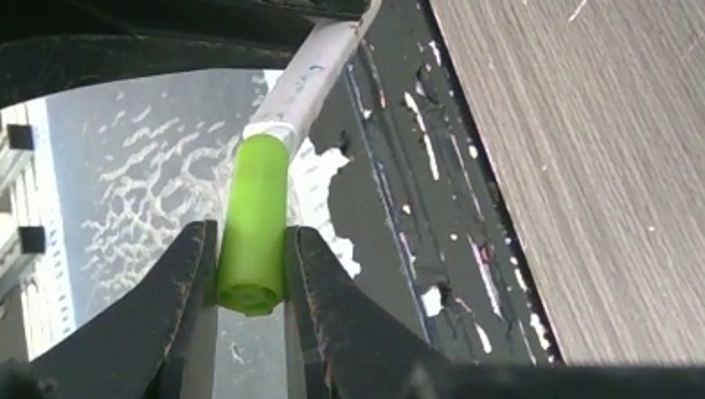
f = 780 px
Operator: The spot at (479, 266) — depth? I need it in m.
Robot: 0.373 meters.
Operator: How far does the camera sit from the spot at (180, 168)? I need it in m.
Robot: 0.561 meters.
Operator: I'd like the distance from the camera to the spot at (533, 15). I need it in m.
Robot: 0.353 meters.
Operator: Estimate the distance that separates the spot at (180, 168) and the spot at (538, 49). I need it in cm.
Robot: 29.8 centimeters.
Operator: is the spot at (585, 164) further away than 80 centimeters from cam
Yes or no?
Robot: No.
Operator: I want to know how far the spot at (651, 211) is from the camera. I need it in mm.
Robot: 315 millimeters.
